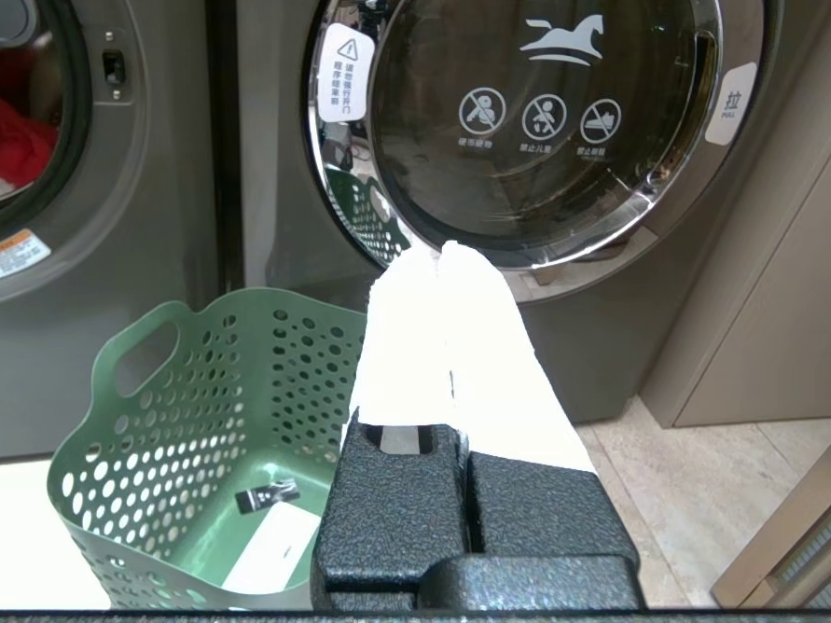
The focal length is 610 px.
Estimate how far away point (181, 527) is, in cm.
77.9
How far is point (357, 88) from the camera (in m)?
0.631
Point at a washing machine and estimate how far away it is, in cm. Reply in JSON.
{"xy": [506, 102], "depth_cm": 67.7}
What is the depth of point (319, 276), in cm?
78.1
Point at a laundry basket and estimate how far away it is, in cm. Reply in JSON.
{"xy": [220, 435], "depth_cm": 81.5}
